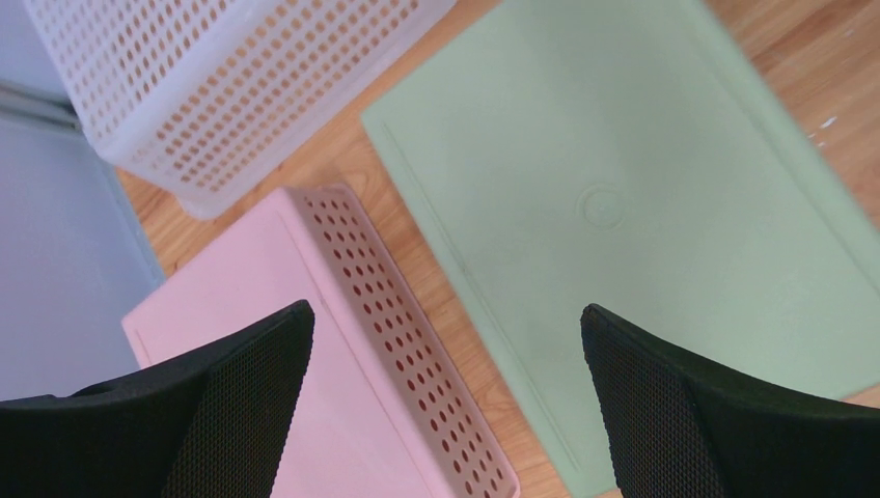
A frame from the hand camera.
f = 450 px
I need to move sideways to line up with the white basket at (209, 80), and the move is 17.6 centimeters left.
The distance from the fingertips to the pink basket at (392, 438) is 16.6 centimeters.
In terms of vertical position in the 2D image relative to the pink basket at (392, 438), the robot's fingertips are further up.
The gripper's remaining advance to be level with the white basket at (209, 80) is 21.7 centimeters.
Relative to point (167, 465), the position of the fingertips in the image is higher.
